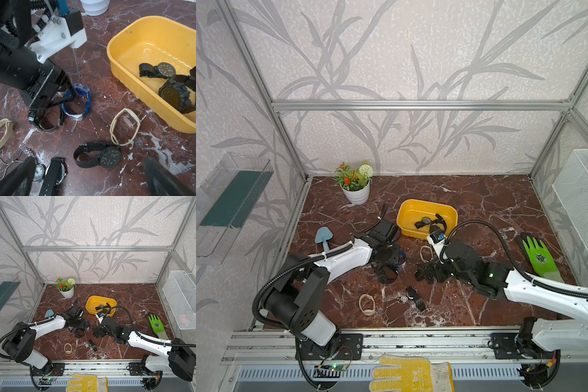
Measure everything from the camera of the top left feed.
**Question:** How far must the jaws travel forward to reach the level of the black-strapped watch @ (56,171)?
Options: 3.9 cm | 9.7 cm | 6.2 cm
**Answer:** 6.2 cm

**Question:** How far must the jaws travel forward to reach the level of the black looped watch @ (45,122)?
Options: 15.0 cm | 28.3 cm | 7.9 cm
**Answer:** 15.0 cm

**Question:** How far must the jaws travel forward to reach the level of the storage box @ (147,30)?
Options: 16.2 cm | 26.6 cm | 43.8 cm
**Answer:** 26.6 cm

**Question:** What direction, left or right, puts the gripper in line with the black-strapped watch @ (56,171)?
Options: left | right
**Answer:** left

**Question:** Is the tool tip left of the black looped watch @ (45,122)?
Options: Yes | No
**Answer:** No

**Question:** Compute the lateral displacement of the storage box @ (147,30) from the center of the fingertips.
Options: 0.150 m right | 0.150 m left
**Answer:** 0.150 m right

